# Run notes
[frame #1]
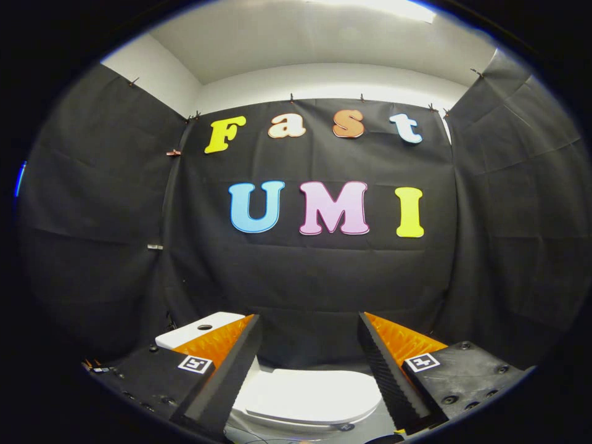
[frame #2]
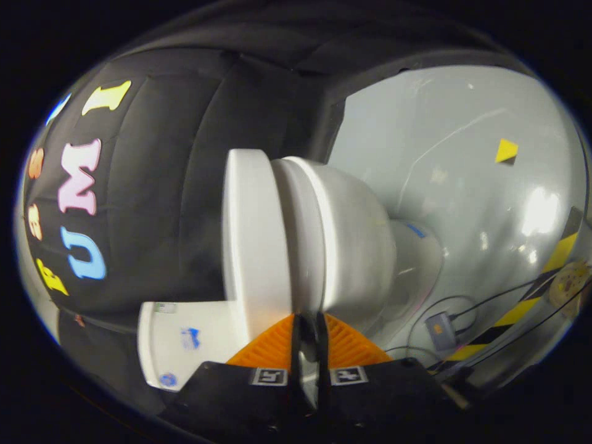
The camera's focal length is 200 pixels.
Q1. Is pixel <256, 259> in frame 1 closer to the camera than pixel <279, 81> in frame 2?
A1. no

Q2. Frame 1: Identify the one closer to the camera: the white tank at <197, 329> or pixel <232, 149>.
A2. white tank at <197, 329>

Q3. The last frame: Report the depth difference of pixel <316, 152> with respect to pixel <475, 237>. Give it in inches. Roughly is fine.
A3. 22

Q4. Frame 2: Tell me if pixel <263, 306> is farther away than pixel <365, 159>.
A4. no

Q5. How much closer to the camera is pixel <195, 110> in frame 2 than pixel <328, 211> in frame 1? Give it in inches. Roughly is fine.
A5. 17

